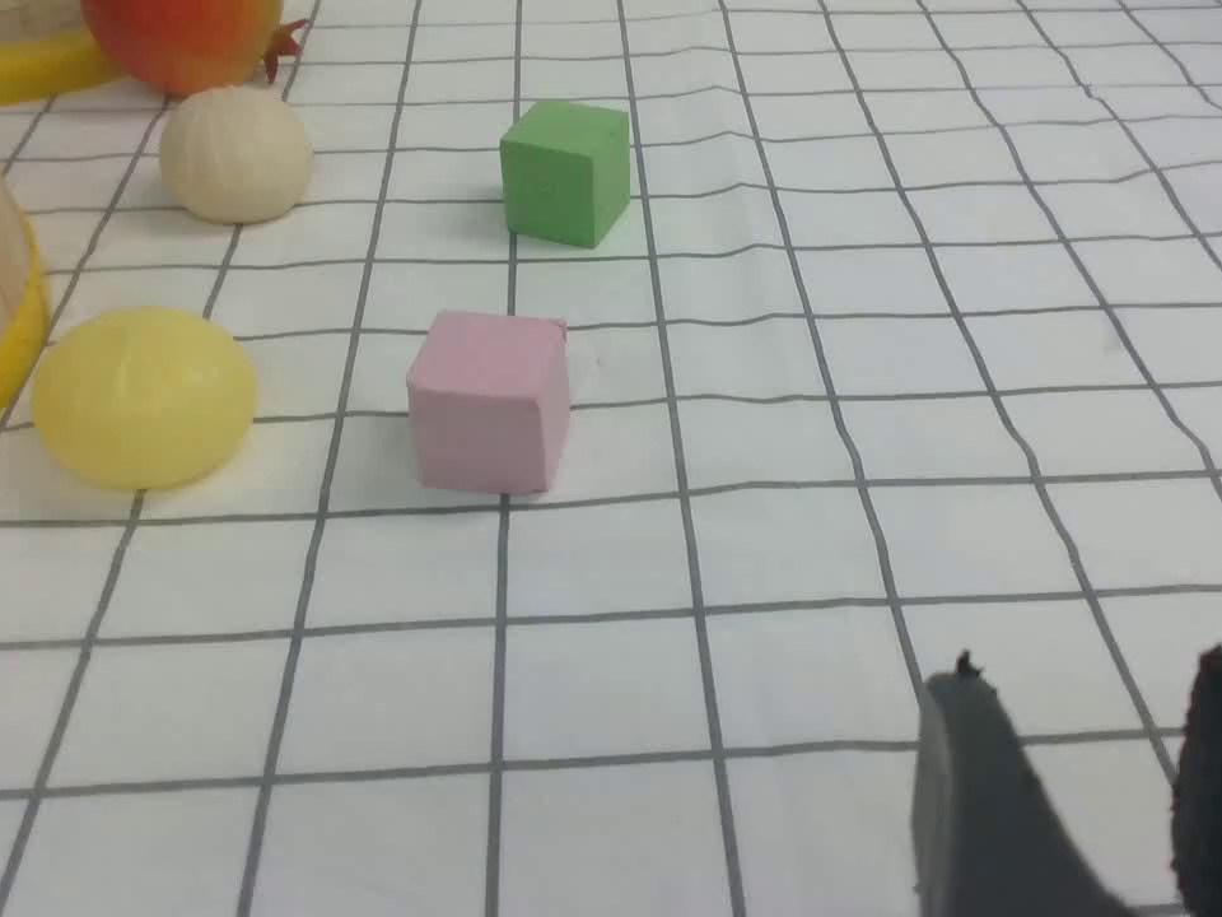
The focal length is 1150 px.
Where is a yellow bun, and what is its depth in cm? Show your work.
Position in the image: (143, 383)
Edges: (144, 308), (144, 487)
Apparent size = 487 − 308 = 179 px
Real size ≈ 4.7 cm
Distance = focal length × real size ÷ apparent size = 1150 × 4.7 ÷ 179 = 30.2 cm
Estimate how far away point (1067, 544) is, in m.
0.291
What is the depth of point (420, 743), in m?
0.254
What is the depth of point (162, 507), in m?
0.308
